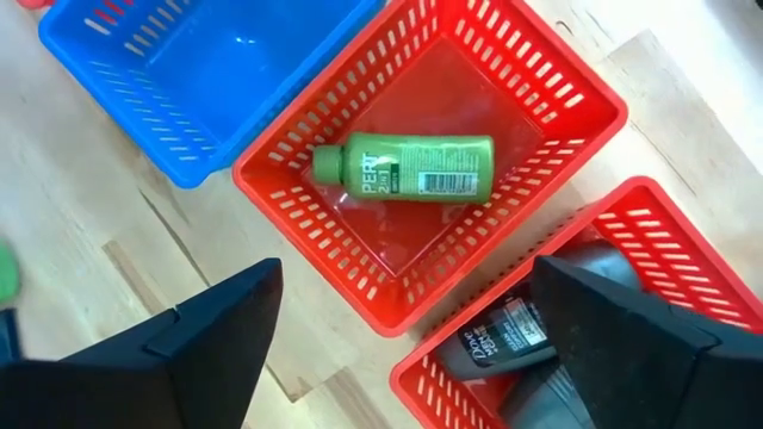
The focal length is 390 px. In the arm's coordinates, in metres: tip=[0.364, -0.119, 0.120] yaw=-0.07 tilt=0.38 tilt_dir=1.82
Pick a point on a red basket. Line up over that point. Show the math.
Red basket: at (457, 67)
Going straight down, the gripper lands at: (425, 245)
Gap right in the image: about 0.019 m
Gap up in the image: about 0.106 m
Image right, in the arm's axes = (cos(yaw), sin(yaw)) = (cos(-0.07), sin(-0.07)) = (0.998, -0.070)
Image up, in the arm's axes = (-sin(yaw), cos(yaw)) = (0.070, 0.998)
Move = gap right * image right + gap up * image up = 0.019 * (0.998, -0.070) + 0.106 * (0.070, 0.998) = (0.026, 0.104) m
Goal = tip + move = (0.364, -0.119) + (0.026, 0.104) = (0.390, -0.015) m
Length of the move = sqrt(0.026^2 + 0.104^2) = 0.107 m
Lined up to begin with (within 0.02 m)? 0.107 >= 0.02, so no
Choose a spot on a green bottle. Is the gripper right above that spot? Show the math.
Green bottle: at (388, 167)
Going straight down, the gripper lands at: (425, 245)
Gap right in the image: about -0.019 m
Gap up in the image: about 0.044 m
Image right, in the arm's axes = (cos(yaw), sin(yaw)) = (cos(-0.07), sin(-0.07)) = (0.998, -0.070)
Image up, in the arm's axes = (-sin(yaw), cos(yaw)) = (0.070, 0.998)
Move = gap right * image right + gap up * image up = -0.019 * (0.998, -0.070) + 0.044 * (0.070, 0.998) = (-0.016, 0.045) m
Goal = tip + move = (0.364, -0.119) + (-0.016, 0.045) = (0.348, -0.074) m
Length of the move = sqrt((-0.016)^2 + 0.045^2) = 0.048 m
Lined up (within 0.02 m)? 0.048 >= 0.02, so no
